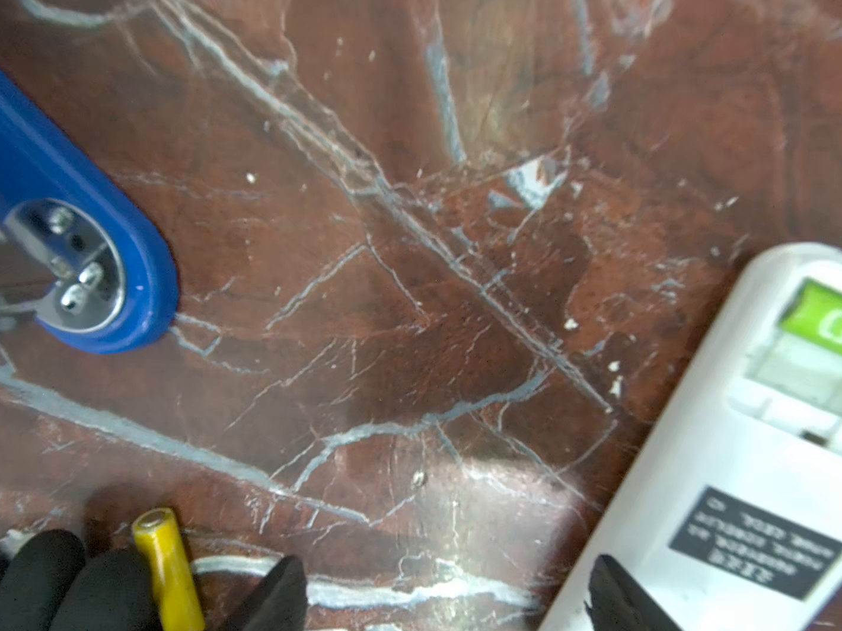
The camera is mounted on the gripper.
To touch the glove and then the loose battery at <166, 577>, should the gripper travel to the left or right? right
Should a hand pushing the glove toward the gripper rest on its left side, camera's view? yes
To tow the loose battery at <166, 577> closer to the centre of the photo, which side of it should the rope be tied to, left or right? right
